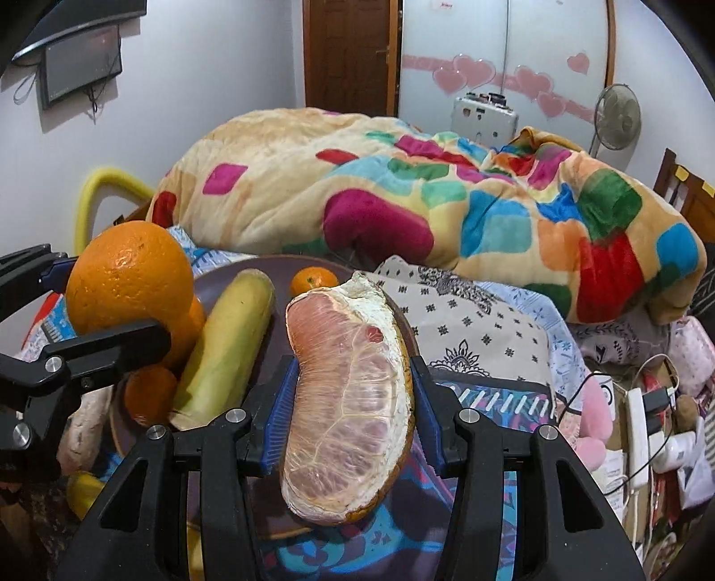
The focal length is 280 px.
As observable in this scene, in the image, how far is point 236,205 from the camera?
0.429 meters

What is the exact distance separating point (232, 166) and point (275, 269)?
1.338 ft

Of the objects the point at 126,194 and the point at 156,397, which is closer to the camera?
the point at 156,397

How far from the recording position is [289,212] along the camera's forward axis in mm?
382

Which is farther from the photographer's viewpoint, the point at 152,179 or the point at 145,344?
the point at 152,179

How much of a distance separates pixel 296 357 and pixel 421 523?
0.104 m

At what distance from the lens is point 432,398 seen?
0.087 meters

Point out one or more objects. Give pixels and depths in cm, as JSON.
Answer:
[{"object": "held orange", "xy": [130, 282], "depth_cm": 7.7}, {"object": "small mandarin", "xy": [314, 279], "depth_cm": 17.4}, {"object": "pink pomelo wedge", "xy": [349, 402], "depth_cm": 9.6}, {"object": "banana", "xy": [228, 344], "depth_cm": 13.1}]

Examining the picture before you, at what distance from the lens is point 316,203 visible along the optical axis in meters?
0.368

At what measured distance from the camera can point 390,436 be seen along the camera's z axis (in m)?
0.085

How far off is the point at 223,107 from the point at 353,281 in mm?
1919

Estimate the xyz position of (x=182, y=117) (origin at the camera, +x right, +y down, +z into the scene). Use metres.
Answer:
(-0.928, -0.993, 1.088)

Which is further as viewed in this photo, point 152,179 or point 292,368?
point 152,179

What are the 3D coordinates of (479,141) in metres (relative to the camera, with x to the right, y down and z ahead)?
(0.706, -0.840, 1.214)

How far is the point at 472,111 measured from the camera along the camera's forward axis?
1.134 m

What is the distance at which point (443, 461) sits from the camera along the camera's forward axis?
0.207ft

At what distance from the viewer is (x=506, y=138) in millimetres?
1130

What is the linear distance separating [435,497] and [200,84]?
190.4cm
